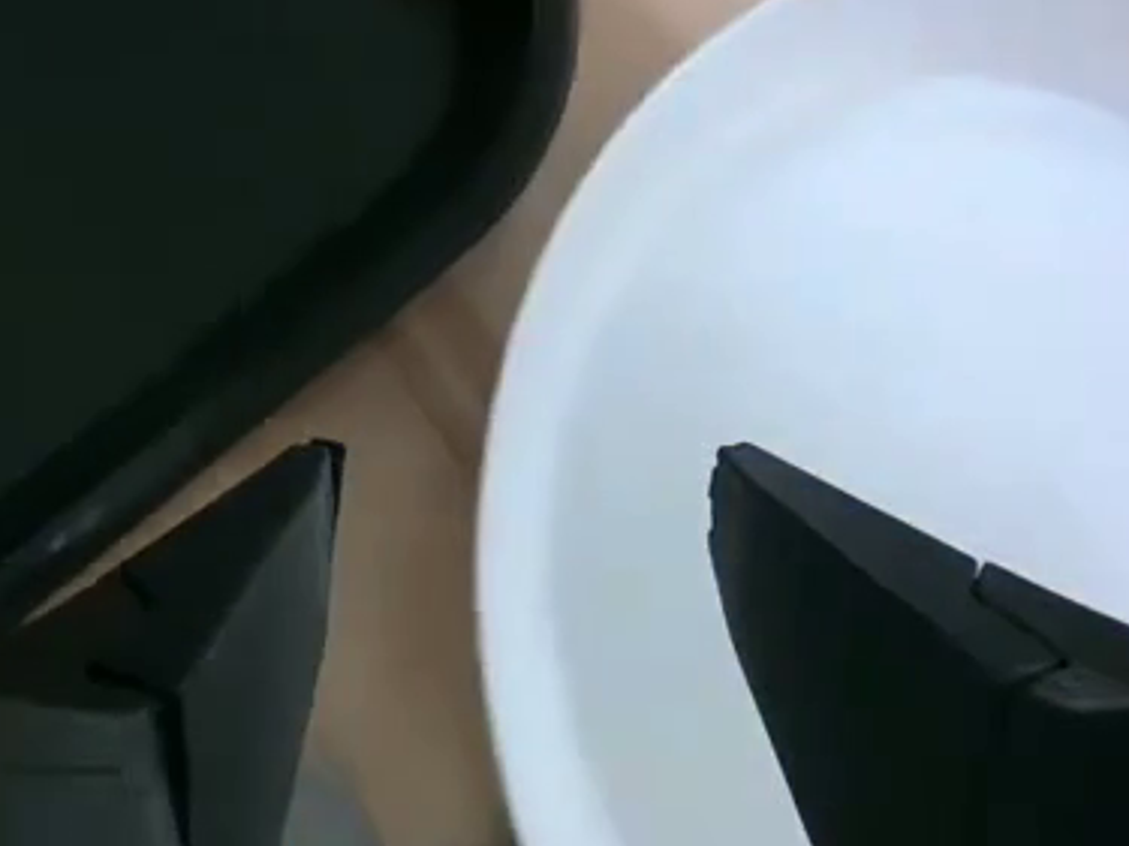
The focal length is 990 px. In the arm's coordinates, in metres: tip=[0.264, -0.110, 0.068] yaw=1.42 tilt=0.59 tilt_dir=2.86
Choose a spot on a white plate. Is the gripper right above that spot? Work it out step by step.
White plate: pixel (982, 248)
Where the gripper would land: (475, 523)
Gap right in the picture: about 0.112 m
Gap up in the picture: about 0.060 m
Picture right, in the arm's axes = (cos(yaw), sin(yaw)) = (cos(1.42), sin(1.42)) = (0.150, 0.989)
Picture up, in the arm's axes = (-sin(yaw), cos(yaw)) = (-0.989, 0.150)
Move = gap right * picture right + gap up * picture up = 0.112 * (0.150, 0.989) + 0.060 * (-0.989, 0.150) = (-0.043, 0.120) m
Goal = tip + move = (0.264, -0.110) + (-0.043, 0.120) = (0.221, 0.010) m
Distance to move = sqrt((-0.043)^2 + 0.120^2) = 0.127 m
Lined up (within 0.02 m)? 0.127 >= 0.02, so no
